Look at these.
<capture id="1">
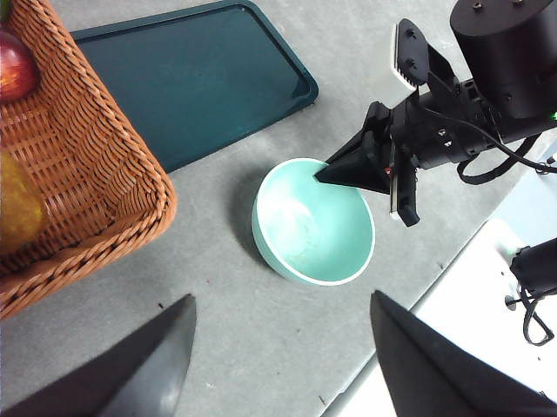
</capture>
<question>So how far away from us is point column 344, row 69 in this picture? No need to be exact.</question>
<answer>The camera is 538 mm from point column 344, row 69.</answer>
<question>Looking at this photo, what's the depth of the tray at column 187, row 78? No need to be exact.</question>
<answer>Estimated at 414 mm.</answer>
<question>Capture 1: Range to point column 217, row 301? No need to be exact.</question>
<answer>Looks like 337 mm.</answer>
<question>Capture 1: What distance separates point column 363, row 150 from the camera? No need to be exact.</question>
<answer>It's roughly 343 mm from the lens.</answer>
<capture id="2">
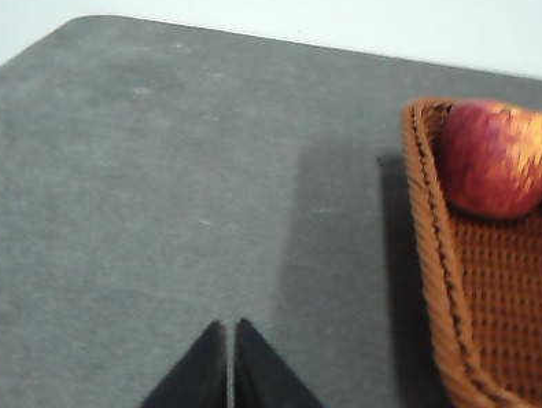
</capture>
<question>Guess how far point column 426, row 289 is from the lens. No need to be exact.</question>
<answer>Roughly 262 mm.</answer>
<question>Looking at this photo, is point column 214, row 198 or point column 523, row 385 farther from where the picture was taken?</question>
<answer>Point column 214, row 198 sits farther back.</answer>
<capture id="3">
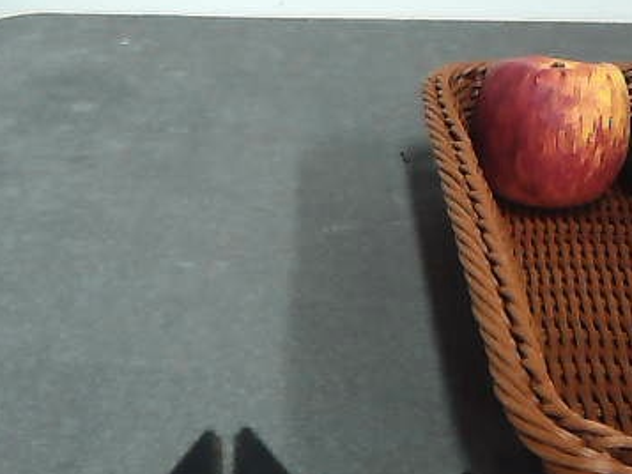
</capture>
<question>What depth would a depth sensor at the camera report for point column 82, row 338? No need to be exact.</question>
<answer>318 mm from the camera.</answer>
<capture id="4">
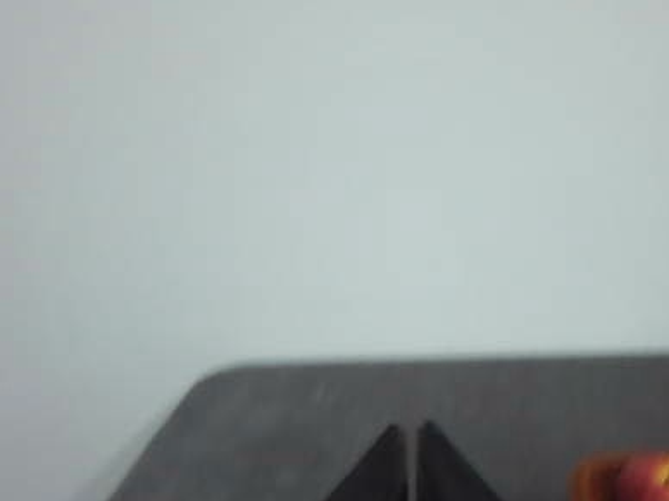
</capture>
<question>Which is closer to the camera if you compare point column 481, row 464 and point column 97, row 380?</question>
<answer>The nearer one is point column 481, row 464.</answer>
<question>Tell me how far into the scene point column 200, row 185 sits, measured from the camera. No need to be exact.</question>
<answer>Roughly 752 mm.</answer>
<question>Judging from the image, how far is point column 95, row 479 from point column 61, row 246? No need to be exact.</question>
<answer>I get 264 mm.</answer>
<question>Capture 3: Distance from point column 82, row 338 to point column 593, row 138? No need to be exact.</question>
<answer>238 mm</answer>
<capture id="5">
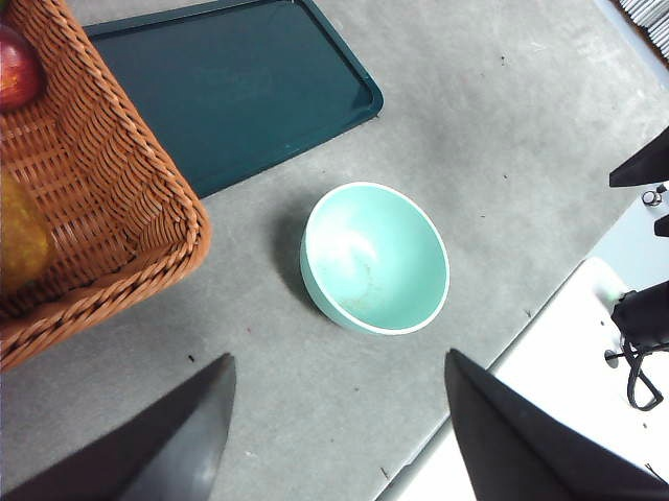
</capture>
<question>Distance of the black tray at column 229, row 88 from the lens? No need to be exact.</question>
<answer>411 mm or so.</answer>
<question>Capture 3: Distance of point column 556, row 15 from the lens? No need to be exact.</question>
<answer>Roughly 715 mm.</answer>
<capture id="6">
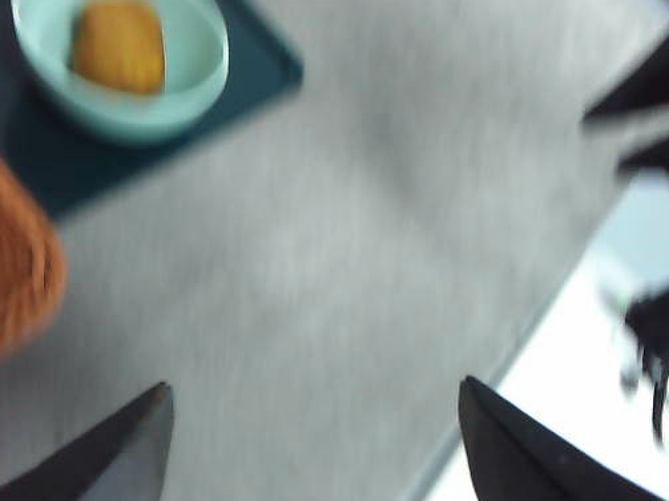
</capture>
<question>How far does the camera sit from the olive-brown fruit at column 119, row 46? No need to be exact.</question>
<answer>Somewhere near 353 mm.</answer>
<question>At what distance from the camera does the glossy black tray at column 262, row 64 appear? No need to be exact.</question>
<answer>Depth: 463 mm.</answer>
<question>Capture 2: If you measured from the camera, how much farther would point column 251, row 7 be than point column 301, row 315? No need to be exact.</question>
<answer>It's 371 mm farther away.</answer>
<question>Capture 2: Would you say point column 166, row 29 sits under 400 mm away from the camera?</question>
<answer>no</answer>
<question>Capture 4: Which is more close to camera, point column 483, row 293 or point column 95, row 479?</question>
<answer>Point column 483, row 293 is nearer.</answer>
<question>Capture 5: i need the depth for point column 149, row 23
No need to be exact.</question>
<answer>Its depth is about 397 mm.</answer>
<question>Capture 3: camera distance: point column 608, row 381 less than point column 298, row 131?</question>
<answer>yes</answer>
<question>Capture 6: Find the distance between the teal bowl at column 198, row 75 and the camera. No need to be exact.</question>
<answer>The camera is 393 mm from the teal bowl at column 198, row 75.</answer>
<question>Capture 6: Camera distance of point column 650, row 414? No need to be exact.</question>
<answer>482 mm from the camera.</answer>
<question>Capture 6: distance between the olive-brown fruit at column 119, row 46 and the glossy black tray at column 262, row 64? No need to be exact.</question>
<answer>That's roughly 133 mm.</answer>
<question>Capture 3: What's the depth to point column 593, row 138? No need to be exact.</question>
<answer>About 373 mm from the camera.</answer>
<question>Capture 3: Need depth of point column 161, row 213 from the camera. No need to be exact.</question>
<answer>Its depth is about 408 mm.</answer>
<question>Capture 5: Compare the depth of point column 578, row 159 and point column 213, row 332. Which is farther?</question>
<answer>Looks like point column 578, row 159.</answer>
